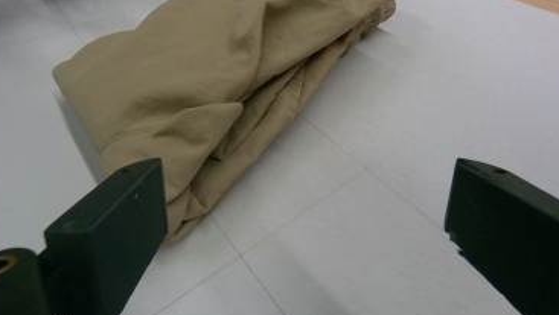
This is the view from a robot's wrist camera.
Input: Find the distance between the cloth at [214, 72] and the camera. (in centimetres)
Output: 18.6 cm
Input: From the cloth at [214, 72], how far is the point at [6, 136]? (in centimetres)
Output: 16.3 cm
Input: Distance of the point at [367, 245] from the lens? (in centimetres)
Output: 17.4 cm
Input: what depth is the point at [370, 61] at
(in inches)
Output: 11.2 in
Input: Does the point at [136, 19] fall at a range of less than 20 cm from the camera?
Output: No
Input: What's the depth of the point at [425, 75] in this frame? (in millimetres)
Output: 272 mm
